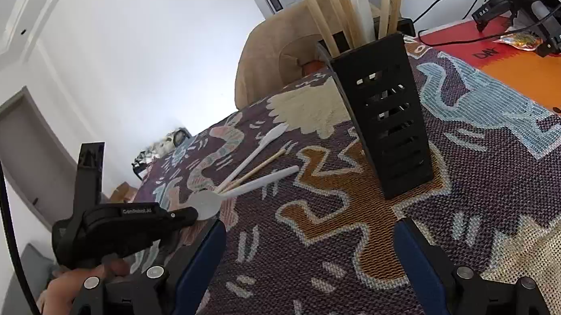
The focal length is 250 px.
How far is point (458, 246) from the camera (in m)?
0.132
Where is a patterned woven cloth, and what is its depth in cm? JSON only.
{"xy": [309, 309], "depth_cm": 14.8}
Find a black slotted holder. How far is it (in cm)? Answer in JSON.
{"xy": [372, 75], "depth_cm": 13.8}
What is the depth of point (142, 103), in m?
1.697
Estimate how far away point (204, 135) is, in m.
0.545
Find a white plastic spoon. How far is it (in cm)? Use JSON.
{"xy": [280, 128], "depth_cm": 37.6}
